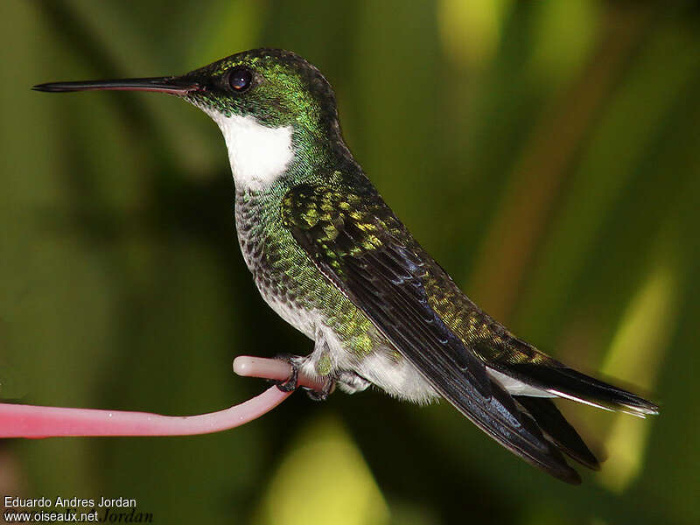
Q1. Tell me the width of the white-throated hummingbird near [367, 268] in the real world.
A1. About 2.8 centimetres

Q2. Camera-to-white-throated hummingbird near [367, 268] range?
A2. About 17.4 centimetres

